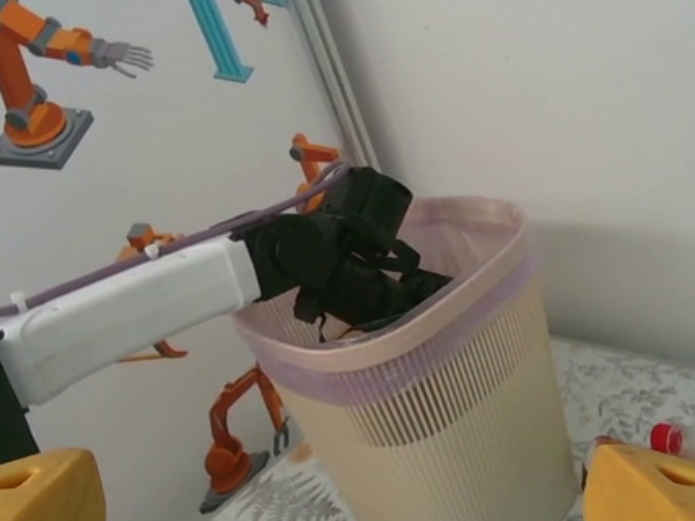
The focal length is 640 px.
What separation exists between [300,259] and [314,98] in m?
0.52

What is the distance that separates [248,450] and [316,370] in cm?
50.4

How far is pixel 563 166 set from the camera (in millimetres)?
796

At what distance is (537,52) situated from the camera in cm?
74.4

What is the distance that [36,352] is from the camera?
406 mm

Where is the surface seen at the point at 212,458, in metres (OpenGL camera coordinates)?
(-0.189, -0.276, -0.899)

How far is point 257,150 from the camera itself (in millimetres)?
898

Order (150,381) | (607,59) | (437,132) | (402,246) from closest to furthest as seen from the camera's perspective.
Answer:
(402,246) → (607,59) → (150,381) → (437,132)

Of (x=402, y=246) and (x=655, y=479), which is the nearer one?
(x=655, y=479)

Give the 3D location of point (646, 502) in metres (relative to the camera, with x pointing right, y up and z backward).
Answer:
(0.036, -0.029, -0.078)

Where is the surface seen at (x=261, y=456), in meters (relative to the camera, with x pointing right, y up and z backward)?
(-0.128, -0.289, -0.951)

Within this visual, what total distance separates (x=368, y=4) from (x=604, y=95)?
0.37 metres

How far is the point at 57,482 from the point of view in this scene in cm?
8.1

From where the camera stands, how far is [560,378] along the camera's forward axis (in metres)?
0.81

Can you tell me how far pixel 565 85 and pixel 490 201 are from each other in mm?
232

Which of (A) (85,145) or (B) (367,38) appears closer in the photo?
(A) (85,145)

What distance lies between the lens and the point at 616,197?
2.514ft

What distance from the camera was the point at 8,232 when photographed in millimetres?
714

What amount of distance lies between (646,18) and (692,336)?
0.38 metres

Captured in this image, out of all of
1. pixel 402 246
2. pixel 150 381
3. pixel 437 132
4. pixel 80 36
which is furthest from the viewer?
pixel 437 132

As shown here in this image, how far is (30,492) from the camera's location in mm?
77

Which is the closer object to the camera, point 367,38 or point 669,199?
point 669,199

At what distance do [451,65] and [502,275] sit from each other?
0.44 metres
